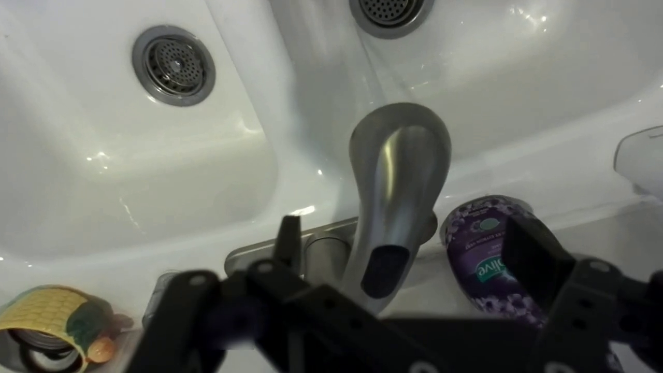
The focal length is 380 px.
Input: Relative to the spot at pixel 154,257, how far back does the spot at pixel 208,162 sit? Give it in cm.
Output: 13.1 cm
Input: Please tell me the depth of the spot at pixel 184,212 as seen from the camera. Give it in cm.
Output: 51.1 cm
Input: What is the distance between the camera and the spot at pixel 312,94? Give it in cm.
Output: 54.5 cm
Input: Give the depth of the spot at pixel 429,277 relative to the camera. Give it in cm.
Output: 45.8 cm
